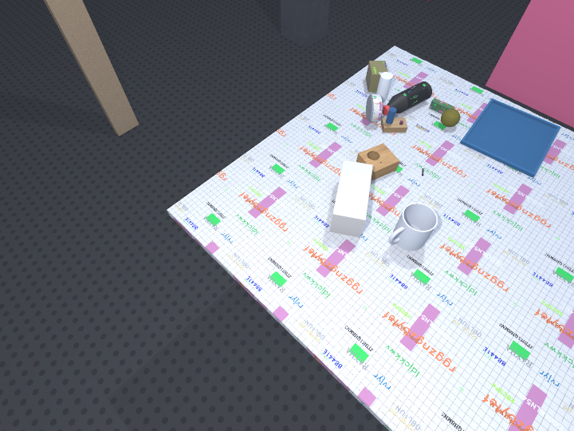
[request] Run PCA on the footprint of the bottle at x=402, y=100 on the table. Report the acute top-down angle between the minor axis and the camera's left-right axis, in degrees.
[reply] 56
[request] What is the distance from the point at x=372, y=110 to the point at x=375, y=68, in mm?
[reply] 206
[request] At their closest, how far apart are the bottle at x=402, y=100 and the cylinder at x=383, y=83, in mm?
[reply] 32
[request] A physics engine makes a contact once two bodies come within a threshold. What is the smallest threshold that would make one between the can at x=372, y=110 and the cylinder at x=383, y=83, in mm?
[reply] 54
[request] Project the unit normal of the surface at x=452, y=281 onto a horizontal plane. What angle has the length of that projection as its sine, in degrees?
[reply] 0
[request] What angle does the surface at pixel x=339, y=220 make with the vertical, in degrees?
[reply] 0
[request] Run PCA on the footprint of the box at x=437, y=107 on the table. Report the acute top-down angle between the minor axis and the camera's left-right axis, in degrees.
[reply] 52
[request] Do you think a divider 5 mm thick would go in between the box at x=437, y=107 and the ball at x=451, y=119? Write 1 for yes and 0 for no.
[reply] 1
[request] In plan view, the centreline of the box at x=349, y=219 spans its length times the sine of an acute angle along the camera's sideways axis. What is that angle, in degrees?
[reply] 13
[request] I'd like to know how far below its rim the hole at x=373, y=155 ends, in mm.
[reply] 34
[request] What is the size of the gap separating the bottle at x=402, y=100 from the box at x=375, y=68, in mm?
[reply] 65
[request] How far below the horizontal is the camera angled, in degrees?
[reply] 57
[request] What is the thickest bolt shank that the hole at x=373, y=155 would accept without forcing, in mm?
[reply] 37
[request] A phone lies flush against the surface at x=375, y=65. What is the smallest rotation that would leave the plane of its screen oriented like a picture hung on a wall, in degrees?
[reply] 90
